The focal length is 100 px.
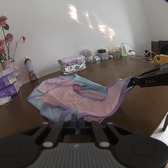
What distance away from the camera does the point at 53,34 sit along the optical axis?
728 mm

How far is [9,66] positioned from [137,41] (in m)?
1.564

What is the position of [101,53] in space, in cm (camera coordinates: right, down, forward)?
(17.5, -31.2, 91.6)

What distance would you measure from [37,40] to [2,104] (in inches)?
22.40

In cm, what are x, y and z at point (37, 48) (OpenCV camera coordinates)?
(-38.3, -31.1, 70.8)

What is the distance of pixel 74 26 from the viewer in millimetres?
782

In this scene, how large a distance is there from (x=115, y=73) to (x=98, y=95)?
0.232 meters

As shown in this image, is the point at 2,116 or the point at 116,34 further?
the point at 116,34

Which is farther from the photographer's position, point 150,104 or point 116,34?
point 116,34

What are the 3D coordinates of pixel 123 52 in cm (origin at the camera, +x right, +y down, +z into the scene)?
(41.6, -33.5, 91.5)

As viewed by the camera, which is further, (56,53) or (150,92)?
(56,53)

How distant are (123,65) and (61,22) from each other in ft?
2.103

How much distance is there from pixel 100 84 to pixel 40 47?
0.624 m

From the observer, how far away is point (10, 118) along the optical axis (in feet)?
0.899

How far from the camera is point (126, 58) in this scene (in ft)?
2.775

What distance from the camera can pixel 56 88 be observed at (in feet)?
1.378

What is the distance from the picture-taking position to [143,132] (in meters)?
0.155

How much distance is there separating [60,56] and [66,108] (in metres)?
0.648

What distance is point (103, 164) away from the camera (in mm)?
38

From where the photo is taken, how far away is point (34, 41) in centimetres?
67.8

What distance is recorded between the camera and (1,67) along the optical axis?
1.950ft

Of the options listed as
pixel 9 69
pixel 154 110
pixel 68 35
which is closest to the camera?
pixel 154 110

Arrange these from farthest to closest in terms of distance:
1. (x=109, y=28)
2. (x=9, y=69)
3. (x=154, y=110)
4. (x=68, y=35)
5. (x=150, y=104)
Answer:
(x=109, y=28), (x=68, y=35), (x=9, y=69), (x=150, y=104), (x=154, y=110)
